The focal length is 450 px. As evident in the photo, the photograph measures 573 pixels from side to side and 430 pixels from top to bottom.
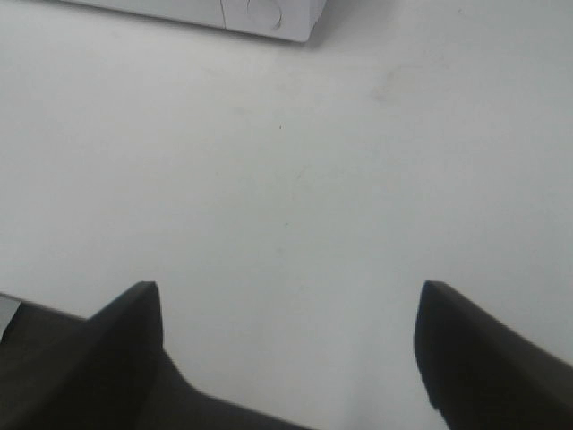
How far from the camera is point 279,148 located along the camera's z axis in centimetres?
42.3

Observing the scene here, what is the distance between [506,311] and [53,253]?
1.191 feet

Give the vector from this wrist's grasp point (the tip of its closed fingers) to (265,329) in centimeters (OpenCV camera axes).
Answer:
(-1.6, 6.8, 21.7)

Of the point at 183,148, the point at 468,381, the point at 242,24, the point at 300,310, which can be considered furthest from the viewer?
the point at 242,24

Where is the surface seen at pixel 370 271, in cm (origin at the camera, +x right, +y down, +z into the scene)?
(6.7, 5.9, 35.6)

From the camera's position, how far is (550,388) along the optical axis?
0.07m

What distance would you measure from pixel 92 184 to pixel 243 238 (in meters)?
0.15

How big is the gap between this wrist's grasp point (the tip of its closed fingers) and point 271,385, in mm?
222

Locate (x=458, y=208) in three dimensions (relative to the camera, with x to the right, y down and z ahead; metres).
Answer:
(0.147, 0.009, 0.382)

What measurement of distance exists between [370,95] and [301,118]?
2.95 inches

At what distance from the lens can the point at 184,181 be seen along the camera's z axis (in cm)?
40.8

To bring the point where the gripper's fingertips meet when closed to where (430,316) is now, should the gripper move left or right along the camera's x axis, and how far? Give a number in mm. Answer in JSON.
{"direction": "right", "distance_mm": 35}

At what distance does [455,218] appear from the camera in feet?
1.24

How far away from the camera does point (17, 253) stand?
0.38m

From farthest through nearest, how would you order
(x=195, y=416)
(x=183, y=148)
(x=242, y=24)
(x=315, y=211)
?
(x=242, y=24) > (x=183, y=148) > (x=315, y=211) > (x=195, y=416)

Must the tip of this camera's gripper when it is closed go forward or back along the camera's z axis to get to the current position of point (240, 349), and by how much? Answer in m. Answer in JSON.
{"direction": "forward", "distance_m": 0.211}

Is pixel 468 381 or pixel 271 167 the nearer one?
pixel 468 381

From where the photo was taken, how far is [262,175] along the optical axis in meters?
0.41

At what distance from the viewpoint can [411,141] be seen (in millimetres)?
419

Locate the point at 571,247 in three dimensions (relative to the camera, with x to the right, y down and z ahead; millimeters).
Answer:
(228, 40, 360)

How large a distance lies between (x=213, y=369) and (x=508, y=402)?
0.912 feet

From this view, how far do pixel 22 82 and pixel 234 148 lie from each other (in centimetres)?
24.8

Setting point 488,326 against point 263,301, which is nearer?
point 488,326

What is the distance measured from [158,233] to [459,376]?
0.32 meters

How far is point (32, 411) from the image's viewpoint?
62 millimetres

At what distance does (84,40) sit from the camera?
0.51m
